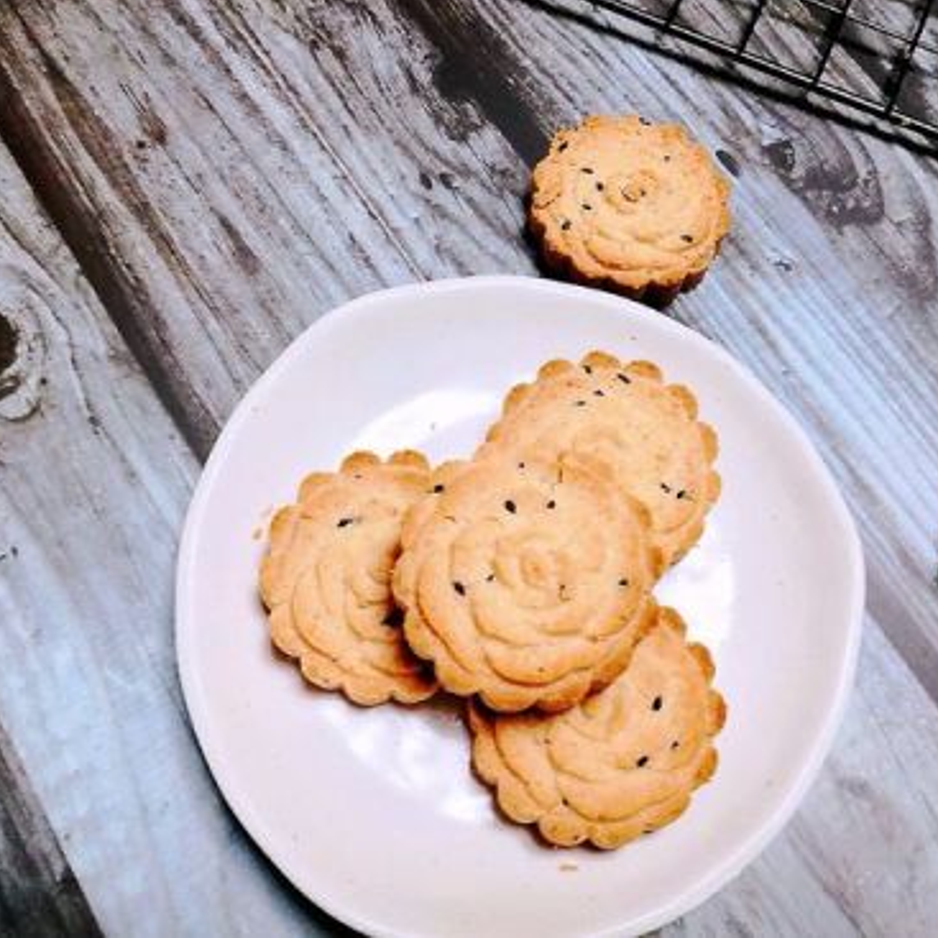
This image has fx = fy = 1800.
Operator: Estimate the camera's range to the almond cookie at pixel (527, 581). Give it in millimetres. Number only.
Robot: 342
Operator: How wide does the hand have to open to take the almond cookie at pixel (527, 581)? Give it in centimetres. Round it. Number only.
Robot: 5
